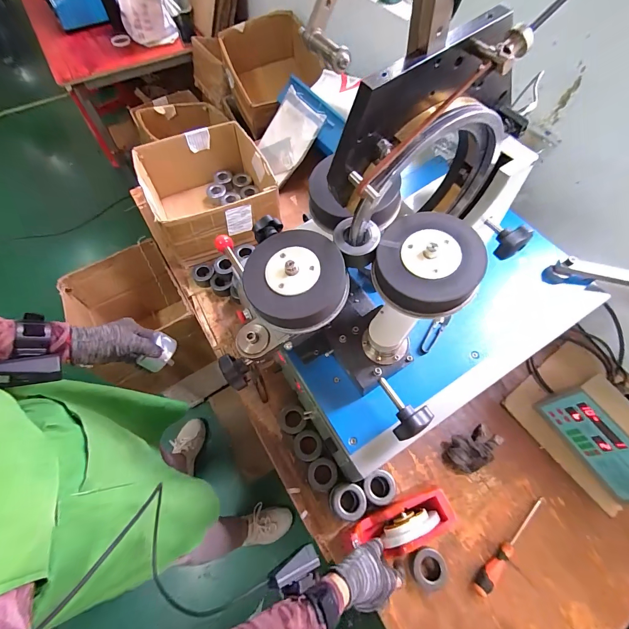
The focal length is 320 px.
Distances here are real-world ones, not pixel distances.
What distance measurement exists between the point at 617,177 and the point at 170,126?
148.1 cm

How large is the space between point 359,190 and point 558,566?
774 mm

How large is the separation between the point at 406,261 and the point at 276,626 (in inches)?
17.73

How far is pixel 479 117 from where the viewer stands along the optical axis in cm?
37.4

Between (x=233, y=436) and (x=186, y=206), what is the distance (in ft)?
2.868

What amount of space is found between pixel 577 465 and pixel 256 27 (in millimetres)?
1660

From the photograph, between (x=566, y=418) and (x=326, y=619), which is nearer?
(x=326, y=619)

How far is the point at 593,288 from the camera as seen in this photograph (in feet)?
1.947

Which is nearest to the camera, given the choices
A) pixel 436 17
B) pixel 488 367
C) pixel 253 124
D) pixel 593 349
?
pixel 436 17

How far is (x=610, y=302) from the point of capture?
0.751 meters

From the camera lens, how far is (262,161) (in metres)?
0.889

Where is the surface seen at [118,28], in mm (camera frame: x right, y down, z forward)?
(-873, -1272, 1427)

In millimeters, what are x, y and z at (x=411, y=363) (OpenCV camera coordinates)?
(172, 86, 567)

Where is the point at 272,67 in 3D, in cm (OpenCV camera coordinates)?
(-17.2, -101.9, 132.3)

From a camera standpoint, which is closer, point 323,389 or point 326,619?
point 326,619

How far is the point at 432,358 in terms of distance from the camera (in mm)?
567

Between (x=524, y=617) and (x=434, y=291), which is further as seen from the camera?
(x=524, y=617)

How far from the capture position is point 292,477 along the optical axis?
0.669 m

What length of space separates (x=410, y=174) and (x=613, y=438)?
664 mm

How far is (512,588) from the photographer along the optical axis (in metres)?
0.585

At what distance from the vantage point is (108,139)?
5.036 feet

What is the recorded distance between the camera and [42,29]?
1.506 metres

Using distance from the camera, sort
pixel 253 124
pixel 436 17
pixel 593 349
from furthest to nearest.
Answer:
pixel 253 124 > pixel 593 349 > pixel 436 17
